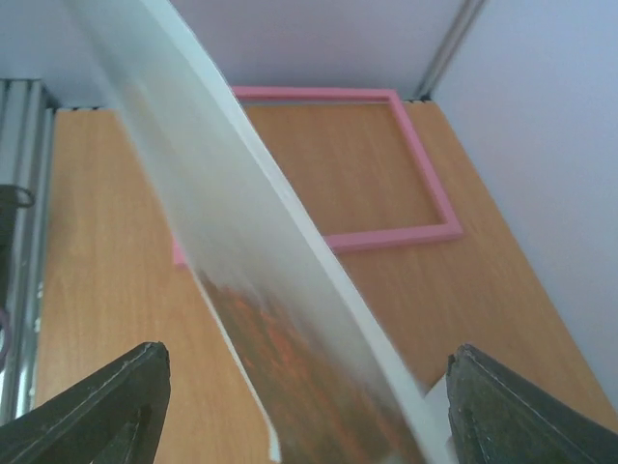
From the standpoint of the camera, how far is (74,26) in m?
0.55

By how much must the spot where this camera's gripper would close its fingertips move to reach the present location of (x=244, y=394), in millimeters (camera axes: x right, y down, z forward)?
(-71, 157, 340)

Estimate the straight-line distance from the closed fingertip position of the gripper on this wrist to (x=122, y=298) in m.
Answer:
0.44

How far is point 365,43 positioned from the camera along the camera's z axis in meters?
0.70

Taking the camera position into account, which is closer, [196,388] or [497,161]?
[196,388]

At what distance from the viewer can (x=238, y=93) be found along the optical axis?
67.3 cm

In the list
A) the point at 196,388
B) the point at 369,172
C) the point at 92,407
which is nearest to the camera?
the point at 92,407

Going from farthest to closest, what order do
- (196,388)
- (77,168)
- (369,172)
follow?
(369,172), (77,168), (196,388)

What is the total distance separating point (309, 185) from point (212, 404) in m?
0.35

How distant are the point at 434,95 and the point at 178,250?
0.63 m

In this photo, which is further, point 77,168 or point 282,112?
point 282,112

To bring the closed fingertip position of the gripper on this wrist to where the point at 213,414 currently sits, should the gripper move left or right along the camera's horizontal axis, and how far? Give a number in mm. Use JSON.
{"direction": "left", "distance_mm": 103}

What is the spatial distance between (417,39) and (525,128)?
10.79 inches

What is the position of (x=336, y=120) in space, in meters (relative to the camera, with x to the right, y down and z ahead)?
(0.056, -0.202, 0.706)

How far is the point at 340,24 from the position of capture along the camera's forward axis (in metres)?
0.66

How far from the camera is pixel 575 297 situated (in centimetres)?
55.5

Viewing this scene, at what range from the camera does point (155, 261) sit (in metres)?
0.50

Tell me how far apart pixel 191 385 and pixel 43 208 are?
12.29 inches

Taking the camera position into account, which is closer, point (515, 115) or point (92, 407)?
point (92, 407)

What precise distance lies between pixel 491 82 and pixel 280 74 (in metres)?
0.38

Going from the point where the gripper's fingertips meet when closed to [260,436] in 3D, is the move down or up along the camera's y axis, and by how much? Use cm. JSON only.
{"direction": "down", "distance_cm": 19.4}

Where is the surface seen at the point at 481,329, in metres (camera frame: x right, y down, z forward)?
(0.250, 0.143, 0.539)

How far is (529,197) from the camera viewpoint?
0.61 meters

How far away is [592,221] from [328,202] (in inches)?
14.53

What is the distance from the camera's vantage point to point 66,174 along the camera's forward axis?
1.766ft

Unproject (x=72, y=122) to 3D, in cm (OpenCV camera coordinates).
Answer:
(-36.4, -16.7, 58.7)

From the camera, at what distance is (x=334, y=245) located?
0.55 meters
